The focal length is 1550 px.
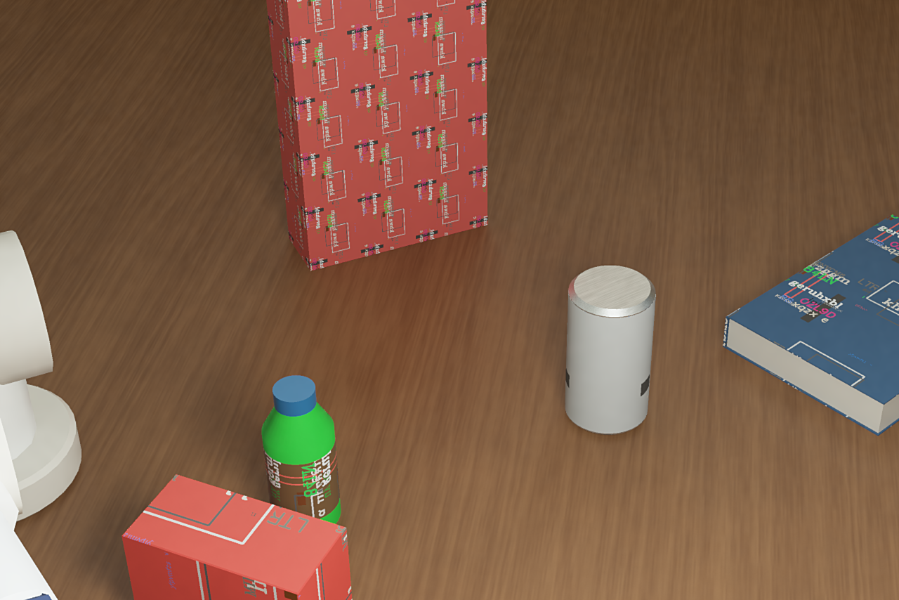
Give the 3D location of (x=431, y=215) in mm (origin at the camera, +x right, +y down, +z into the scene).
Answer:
(-17, -78, 1439)

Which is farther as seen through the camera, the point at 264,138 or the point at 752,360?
the point at 264,138

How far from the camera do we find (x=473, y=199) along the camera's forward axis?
4.755ft

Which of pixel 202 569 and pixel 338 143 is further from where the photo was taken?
pixel 338 143

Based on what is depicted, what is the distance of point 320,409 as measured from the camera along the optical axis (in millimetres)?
1101

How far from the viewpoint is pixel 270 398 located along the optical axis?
1.268m

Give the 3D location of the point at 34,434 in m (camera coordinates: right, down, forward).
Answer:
(-0.316, 0.102, 1.181)

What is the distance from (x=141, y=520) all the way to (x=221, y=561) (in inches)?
2.75

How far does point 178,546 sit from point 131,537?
3.3cm

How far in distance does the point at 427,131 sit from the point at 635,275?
0.947 ft

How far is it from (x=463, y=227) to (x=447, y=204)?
3.3cm

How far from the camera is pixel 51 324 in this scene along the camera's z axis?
1356 mm

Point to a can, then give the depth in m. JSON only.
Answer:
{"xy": [609, 349], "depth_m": 1.168}

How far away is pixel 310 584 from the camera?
997 millimetres

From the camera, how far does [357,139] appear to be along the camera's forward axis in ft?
4.464

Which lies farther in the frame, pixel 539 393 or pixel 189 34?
pixel 189 34

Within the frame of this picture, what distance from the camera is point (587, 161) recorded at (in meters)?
1.566

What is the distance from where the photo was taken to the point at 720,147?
158.4cm
